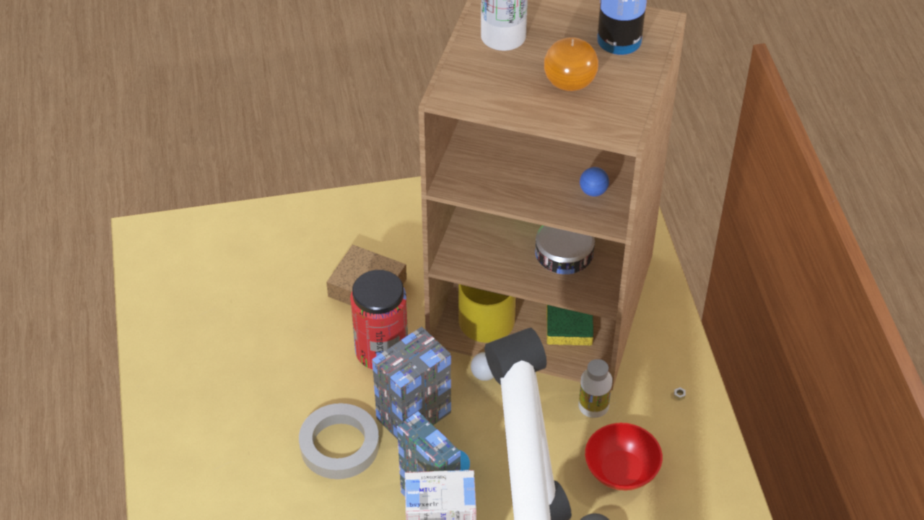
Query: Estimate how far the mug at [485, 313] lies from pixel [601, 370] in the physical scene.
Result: 0.20 meters
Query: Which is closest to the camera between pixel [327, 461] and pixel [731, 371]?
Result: pixel [327, 461]
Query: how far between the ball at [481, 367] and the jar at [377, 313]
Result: 0.18 meters
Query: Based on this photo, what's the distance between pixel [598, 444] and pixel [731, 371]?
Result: 0.76 meters
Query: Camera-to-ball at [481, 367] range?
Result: 2.31 meters
